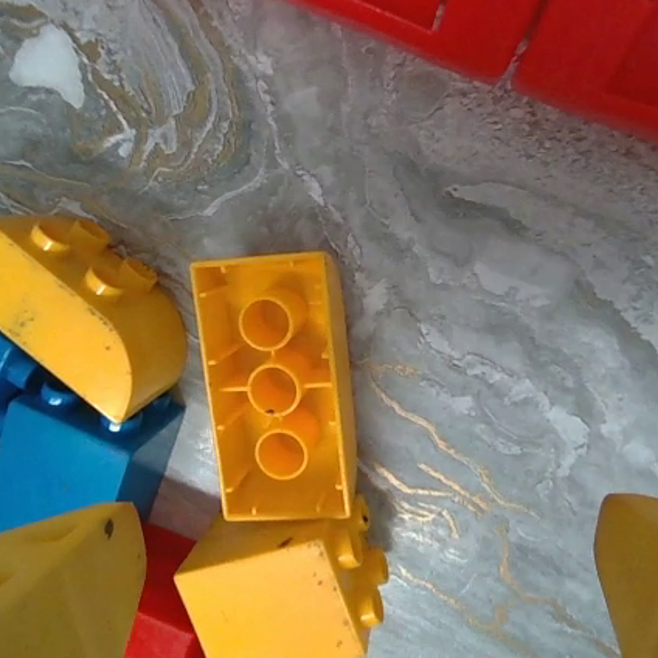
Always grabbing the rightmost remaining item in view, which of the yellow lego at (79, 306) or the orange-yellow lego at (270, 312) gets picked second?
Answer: the yellow lego
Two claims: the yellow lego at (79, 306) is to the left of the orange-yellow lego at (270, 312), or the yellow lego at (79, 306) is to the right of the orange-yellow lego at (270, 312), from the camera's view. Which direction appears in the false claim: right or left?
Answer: right
